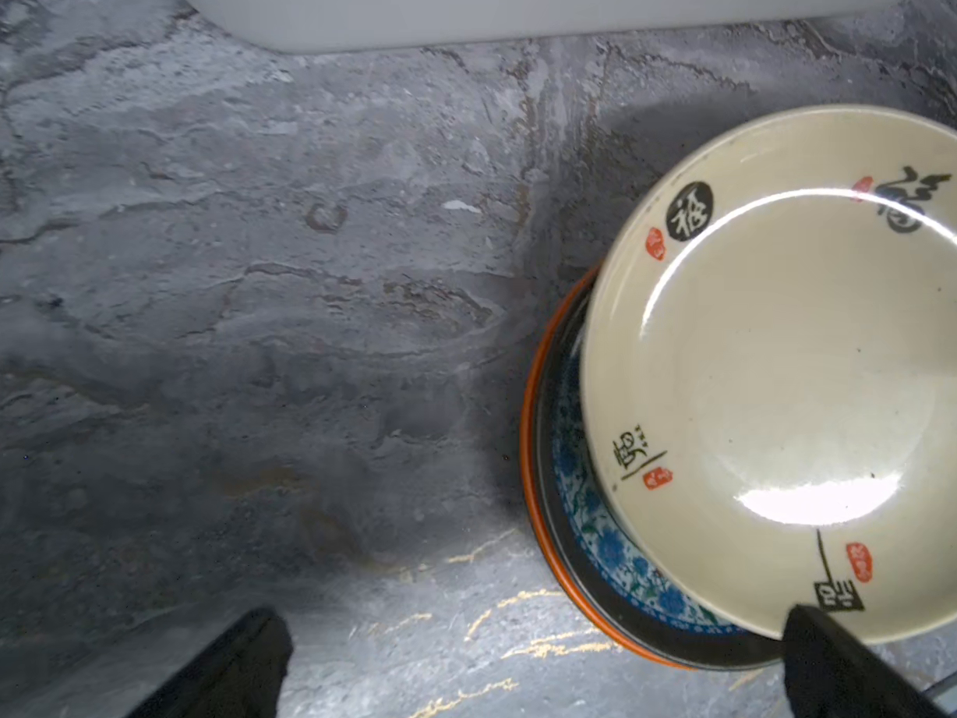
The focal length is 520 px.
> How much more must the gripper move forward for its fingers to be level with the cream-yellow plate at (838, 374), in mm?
94 millimeters more.
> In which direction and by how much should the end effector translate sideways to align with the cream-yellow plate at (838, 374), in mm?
About 106 millimeters right, I think.
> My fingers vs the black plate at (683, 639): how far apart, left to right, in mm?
It's 53 millimeters right.
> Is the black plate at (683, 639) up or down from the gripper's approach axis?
Go down.
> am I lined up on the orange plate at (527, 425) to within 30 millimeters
yes
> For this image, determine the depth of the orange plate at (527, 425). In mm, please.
About 179 millimeters from the camera.
